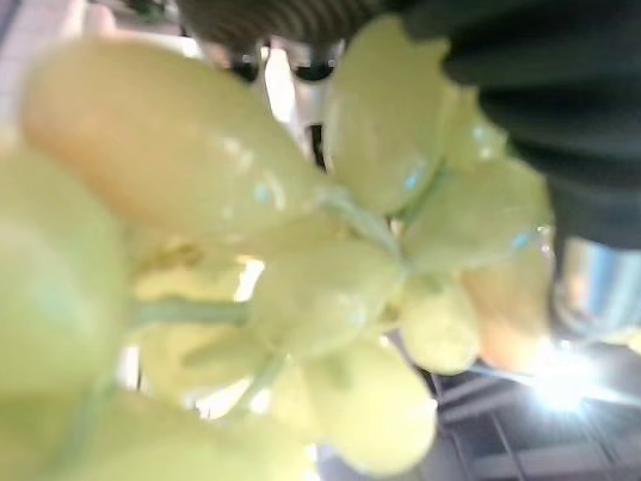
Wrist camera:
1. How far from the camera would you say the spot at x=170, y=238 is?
0.070 meters.
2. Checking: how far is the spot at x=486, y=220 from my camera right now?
0.076 meters.
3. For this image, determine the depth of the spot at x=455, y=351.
0.094 meters.
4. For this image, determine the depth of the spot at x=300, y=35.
0.078 meters.
